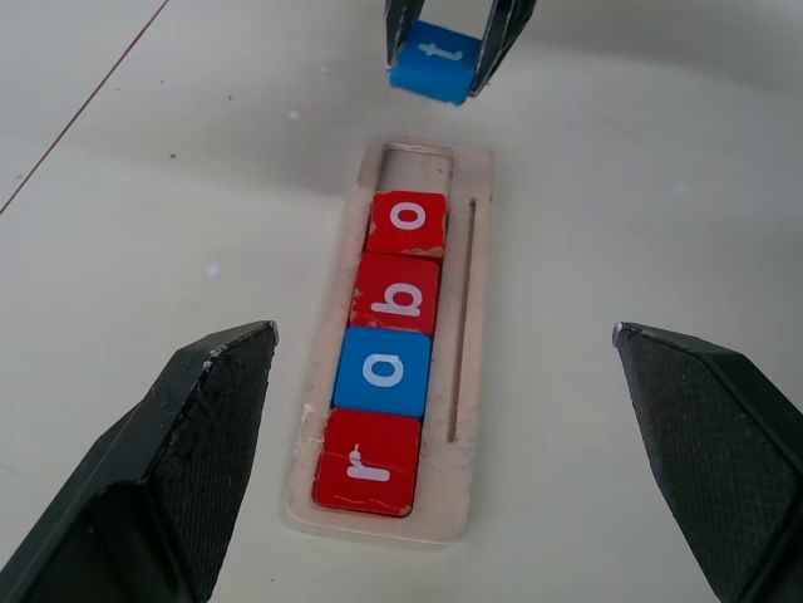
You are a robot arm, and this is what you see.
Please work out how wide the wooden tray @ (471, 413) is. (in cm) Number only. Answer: 6.1
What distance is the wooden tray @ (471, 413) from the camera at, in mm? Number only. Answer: 171
